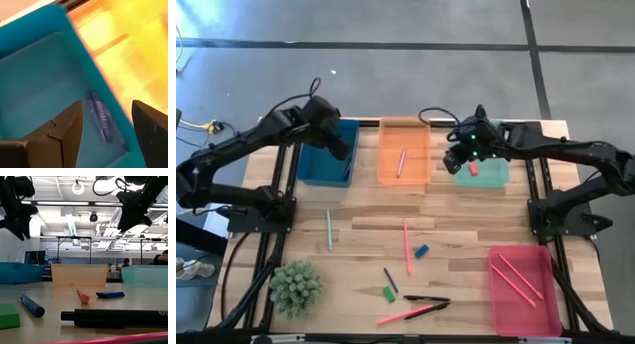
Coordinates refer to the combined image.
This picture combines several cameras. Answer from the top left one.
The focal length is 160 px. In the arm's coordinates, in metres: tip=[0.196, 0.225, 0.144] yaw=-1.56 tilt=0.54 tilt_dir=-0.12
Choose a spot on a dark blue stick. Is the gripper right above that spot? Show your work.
Dark blue stick: pixel (100, 119)
Spot straight below the gripper: (94, 109)
Error right in the picture ≈ 0.009 m
Error up in the picture ≈ -0.016 m
Picture right, in the arm's axes = (cos(yaw), sin(yaw)) = (cos(-1.56), sin(-1.56)) = (0.011, -1.000)
Picture up, in the arm's axes = (-sin(yaw), cos(yaw)) = (1.000, 0.011)
Move = error right × picture right + error up × picture up = 0.009 × (0.011, -1.000) + (-0.016) × (1.000, 0.011) = (-0.016, -0.009) m
New position = tip + move = (0.196, 0.225) + (-0.016, -0.009) = (0.180, 0.216) m
Distance to move = √((-0.016)² + (-0.009)²) = 0.018 m
Lined up (within 0.02 m)? 0.018 < 0.02, so yes
